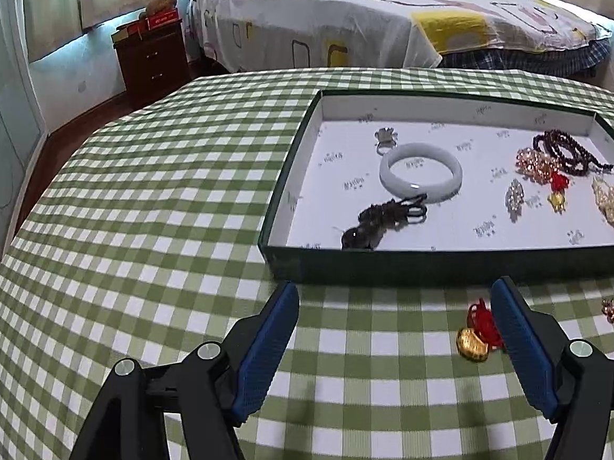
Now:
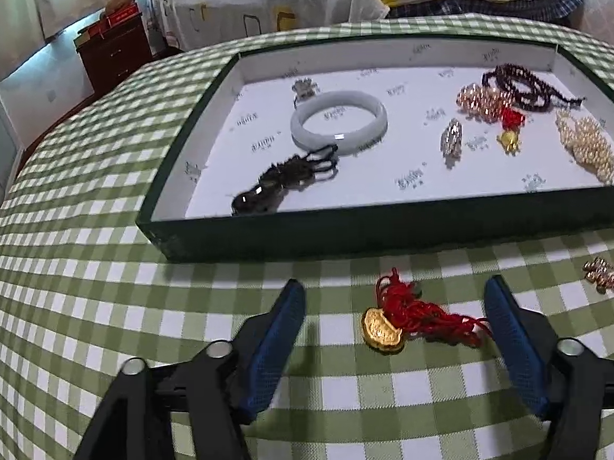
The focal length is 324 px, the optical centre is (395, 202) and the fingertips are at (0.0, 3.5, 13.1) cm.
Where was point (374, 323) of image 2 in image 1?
[468, 338]
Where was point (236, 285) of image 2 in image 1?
[347, 305]
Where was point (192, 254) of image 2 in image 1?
[303, 277]
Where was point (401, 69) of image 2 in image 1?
[465, 126]
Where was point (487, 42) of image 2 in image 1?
[538, 108]
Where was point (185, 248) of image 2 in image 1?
[301, 271]
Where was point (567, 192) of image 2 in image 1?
[601, 247]
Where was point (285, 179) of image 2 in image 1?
[384, 219]
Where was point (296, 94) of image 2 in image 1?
[378, 140]
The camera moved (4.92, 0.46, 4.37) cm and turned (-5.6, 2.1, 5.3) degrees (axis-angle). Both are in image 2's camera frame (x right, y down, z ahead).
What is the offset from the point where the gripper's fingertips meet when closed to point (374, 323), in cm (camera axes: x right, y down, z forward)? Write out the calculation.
In image 1: (468, 338)
Lens distortion: too large to triangulate
Depth ≈ 12.9 cm
Right of the camera ≈ -0.9 cm
Down from the camera ≈ 5.1 cm
From the fingertips = (right, down, depth) - fingertips = (-0.9, 5.1, 12.9) - (0.0, 3.5, 13.1) = (-0.9, 1.6, -0.2) cm
Between the fingers? maybe
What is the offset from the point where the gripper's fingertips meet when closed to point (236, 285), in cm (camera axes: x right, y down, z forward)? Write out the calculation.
In image 1: (347, 305)
Lens distortion: too large to triangulate
Depth ≈ 14.4 cm
Right of the camera ≈ -8.0 cm
Down from the camera ≈ 4.1 cm
From the fingertips = (right, down, depth) - fingertips = (-8.0, 4.1, 14.4) - (0.0, 3.5, 13.1) = (-8.0, 0.6, 1.3) cm
Between the fingers? no
